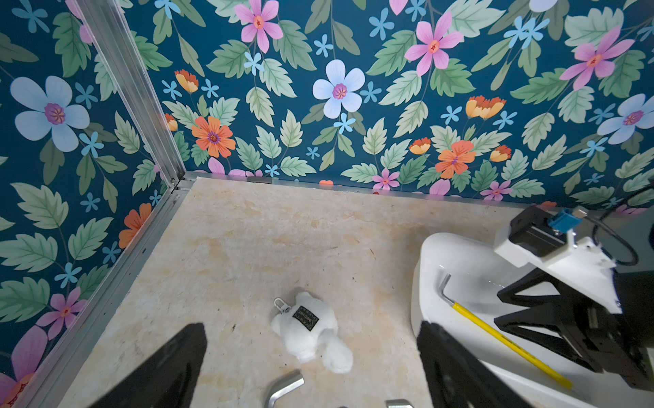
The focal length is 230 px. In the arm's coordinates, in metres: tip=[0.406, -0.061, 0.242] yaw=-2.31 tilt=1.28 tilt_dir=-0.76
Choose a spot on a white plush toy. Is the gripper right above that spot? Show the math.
White plush toy: pixel (304, 340)
Going straight down, the gripper lands: below the image
Offset right in the image: about -0.001 m
Offset up in the image: about 0.056 m
Image right, in the arm's axes = (cos(yaw), sin(yaw)) = (cos(-2.31), sin(-2.31)) = (-0.674, -0.739)
Image up, in the arm's axes = (-sin(yaw), cos(yaw)) = (0.739, -0.674)
Move = offset right * image right + offset up * image up = -0.001 * (-0.674, -0.739) + 0.056 * (0.739, -0.674) = (0.042, -0.037) m
Goal = tip + move = (0.406, -0.061) + (0.042, -0.037) = (0.448, -0.098) m
Distance to move = sqrt(0.042^2 + (-0.037)^2) = 0.056 m
Lined up (within 0.02 m)? 0.056 >= 0.02, so no
